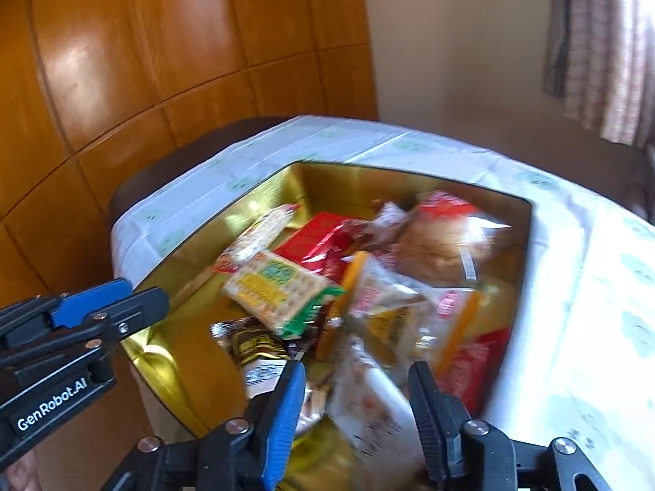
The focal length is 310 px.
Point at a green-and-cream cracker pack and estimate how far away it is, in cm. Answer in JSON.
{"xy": [272, 289], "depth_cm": 21.1}
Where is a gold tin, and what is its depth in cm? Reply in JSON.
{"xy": [193, 264], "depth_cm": 27.3}
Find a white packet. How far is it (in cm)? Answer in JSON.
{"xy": [372, 418], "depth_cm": 14.9}
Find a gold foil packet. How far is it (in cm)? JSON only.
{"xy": [254, 344], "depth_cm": 18.8}
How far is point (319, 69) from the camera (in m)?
1.214
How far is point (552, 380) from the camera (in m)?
0.175
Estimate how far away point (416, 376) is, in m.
0.103
